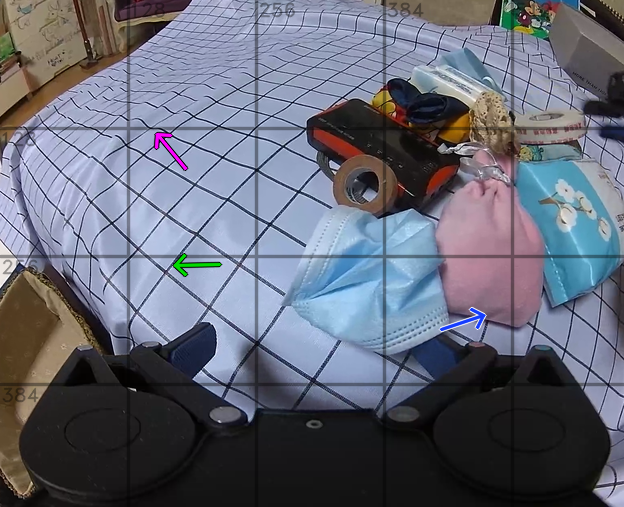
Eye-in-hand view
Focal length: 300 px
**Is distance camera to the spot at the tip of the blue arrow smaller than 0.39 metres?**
yes

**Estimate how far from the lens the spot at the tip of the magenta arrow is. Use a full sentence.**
The spot at the tip of the magenta arrow sits 0.268 metres from the camera.

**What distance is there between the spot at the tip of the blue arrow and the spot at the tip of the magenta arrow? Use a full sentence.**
The estimated distance from the spot at the tip of the magenta arrow to the spot at the tip of the blue arrow is 0.328 metres.

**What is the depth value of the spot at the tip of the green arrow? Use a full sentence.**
The camera's distance to the spot at the tip of the green arrow comes out to 0.196 metres.

